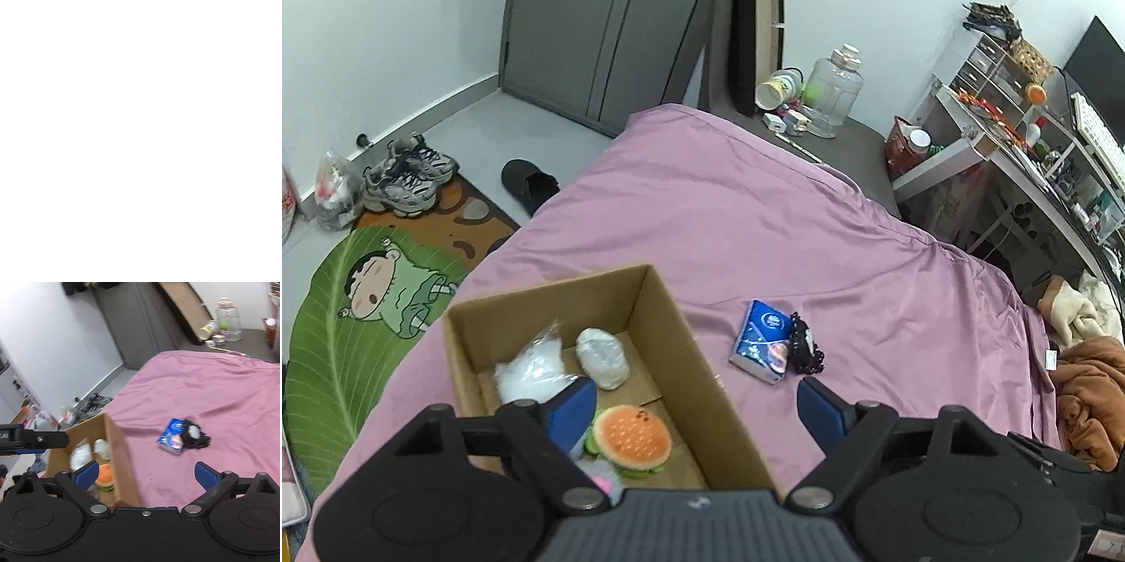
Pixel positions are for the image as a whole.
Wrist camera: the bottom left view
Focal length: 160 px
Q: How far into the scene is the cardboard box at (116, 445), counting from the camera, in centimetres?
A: approx. 29.1cm
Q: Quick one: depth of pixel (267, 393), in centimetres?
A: approx. 30.6cm
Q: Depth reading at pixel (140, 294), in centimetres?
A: approx. 94.5cm
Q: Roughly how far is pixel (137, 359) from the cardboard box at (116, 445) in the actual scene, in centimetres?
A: approx. 143.9cm
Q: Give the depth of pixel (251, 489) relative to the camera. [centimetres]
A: approx. 6.3cm
